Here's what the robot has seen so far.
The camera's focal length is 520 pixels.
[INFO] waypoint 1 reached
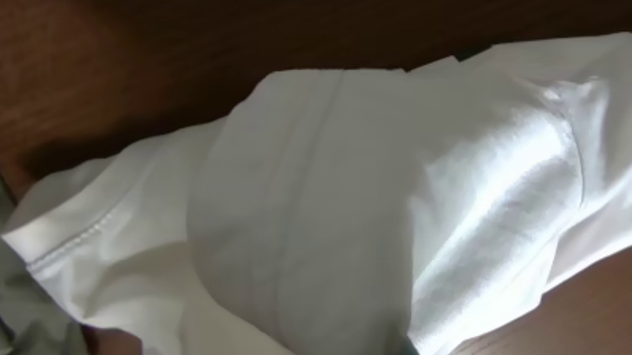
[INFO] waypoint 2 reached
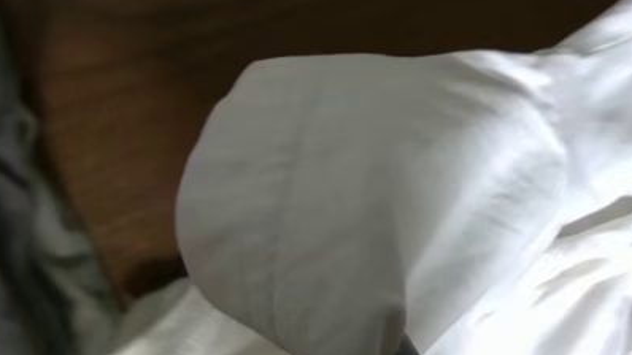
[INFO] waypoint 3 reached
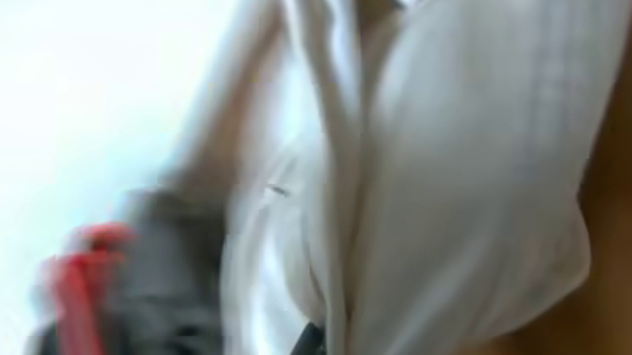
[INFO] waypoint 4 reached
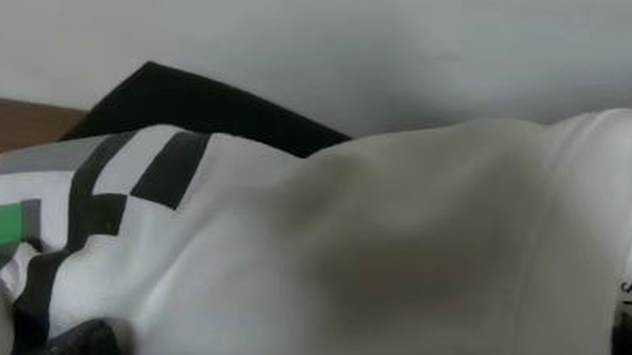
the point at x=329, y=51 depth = 0.210 metres
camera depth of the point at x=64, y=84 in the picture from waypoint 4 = 0.270 metres
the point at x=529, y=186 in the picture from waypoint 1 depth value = 0.230 metres
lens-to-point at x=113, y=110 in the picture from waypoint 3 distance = 0.390 metres
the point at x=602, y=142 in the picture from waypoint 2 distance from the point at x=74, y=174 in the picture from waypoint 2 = 0.268 metres
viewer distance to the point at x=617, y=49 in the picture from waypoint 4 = 0.174 metres
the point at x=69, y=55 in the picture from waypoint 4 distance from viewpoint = 0.253 metres
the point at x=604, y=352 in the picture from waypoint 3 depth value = 0.181 metres
